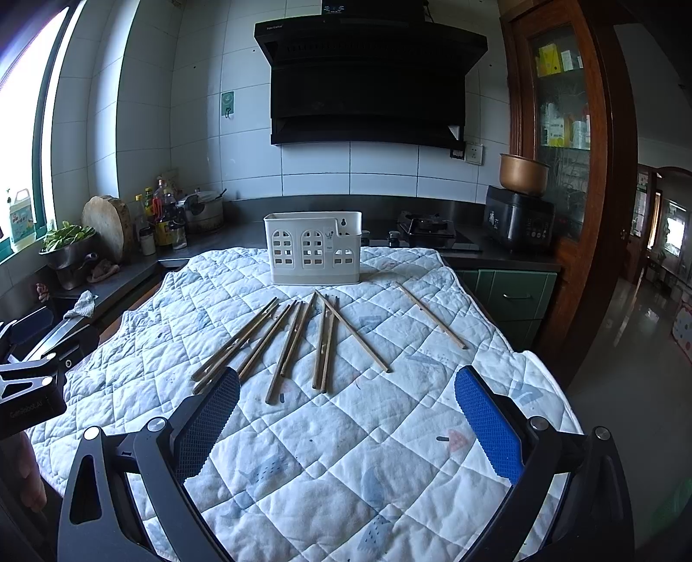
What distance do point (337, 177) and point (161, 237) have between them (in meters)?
0.845

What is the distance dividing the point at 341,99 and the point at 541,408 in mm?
1229

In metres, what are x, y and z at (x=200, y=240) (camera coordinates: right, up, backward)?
(-0.610, 0.231, -0.998)

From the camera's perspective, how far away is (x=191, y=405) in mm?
74

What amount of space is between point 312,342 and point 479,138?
4.282 feet

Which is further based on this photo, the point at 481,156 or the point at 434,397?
the point at 481,156

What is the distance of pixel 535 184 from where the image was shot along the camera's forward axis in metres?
0.759

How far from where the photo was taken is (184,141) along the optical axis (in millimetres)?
1060

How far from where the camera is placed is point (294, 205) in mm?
1225

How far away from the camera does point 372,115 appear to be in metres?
0.969

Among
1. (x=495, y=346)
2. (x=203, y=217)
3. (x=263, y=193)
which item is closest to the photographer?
(x=495, y=346)

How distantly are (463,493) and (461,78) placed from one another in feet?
4.634

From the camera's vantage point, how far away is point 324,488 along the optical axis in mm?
189

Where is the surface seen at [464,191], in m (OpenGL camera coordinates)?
(0.611, 0.523, -1.189)

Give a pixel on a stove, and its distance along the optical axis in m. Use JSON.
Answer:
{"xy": [426, 231], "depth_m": 0.987}

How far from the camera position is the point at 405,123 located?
3.268ft

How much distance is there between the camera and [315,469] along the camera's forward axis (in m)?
0.209

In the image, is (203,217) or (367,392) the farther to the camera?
(203,217)
